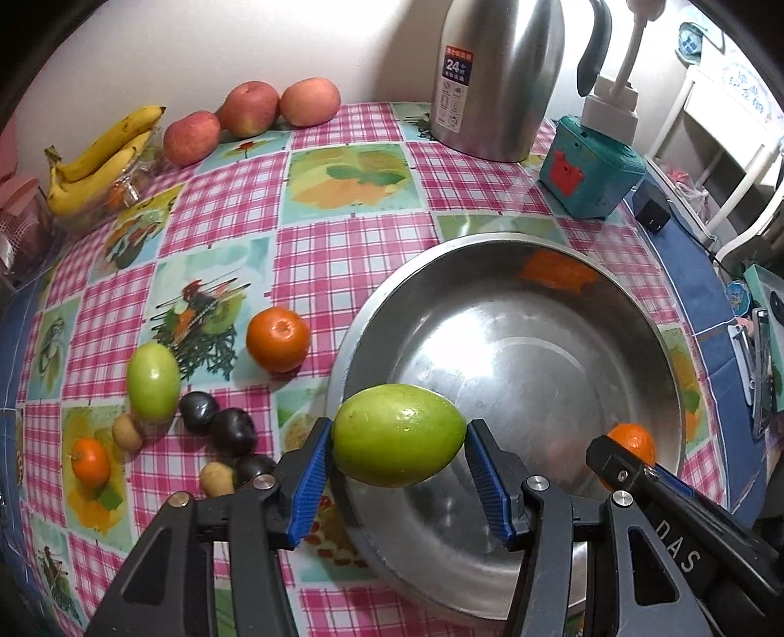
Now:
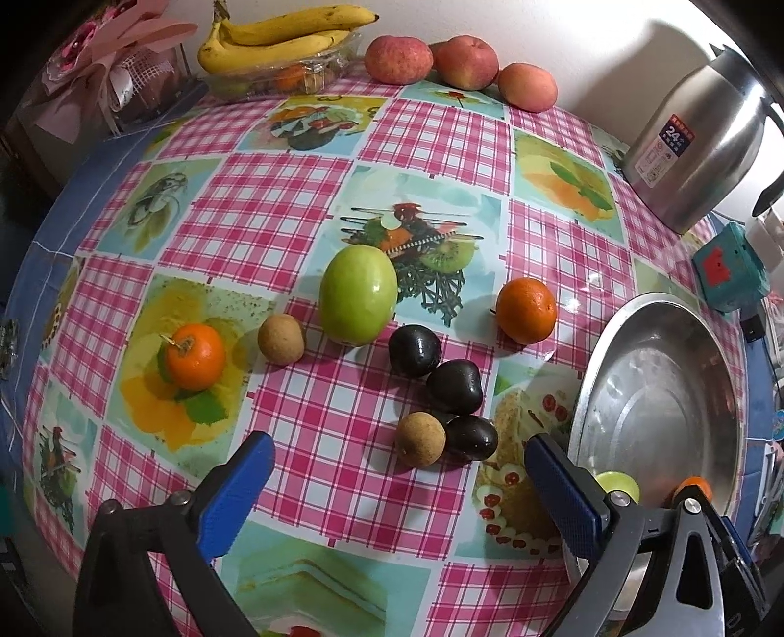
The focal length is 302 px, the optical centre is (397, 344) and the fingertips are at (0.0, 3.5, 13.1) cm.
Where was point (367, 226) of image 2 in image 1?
[166, 318]
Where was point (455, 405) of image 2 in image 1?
[232, 450]
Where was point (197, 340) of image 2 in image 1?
[84, 450]
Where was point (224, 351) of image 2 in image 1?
[106, 452]
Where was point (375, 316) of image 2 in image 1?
[155, 398]
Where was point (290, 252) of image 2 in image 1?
[125, 362]
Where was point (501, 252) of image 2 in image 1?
[266, 289]
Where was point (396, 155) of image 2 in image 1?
[184, 240]
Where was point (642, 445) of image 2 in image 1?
[505, 415]
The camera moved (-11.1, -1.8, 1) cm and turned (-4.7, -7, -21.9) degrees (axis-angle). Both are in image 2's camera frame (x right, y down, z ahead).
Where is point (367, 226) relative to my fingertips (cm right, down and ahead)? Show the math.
In image 1: (166, 318)
Lens distortion: too large to triangulate
Depth ≈ 18.4 cm
Right of the camera ≈ -2.0 cm
Down from the camera ≈ -7.7 cm
Offset = (right, down, depth) - fingertips = (-2.0, -7.7, 18.4) - (0.0, 3.5, 13.1) = (-2.0, -11.2, 5.3) cm
Is that point where the fingertips would close? no
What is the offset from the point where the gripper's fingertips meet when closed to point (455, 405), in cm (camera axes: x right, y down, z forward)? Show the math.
In image 1: (232, 450)
Lens distortion: too large to triangulate
Depth ≈ 13.7 cm
Right of the camera = (x - centre x) × depth / focal length = (455 - 397) × 13.7 / 302 = 2.6 cm
Down from the camera = (y - centre y) × depth / focal length = (405 - 344) × 13.7 / 302 = 2.8 cm
Offset = (right, down, depth) - fingertips = (2.6, 2.8, 13.7) - (0.0, 3.5, 13.1) = (2.6, -0.7, 0.6) cm
Is that point where the fingertips would close? maybe
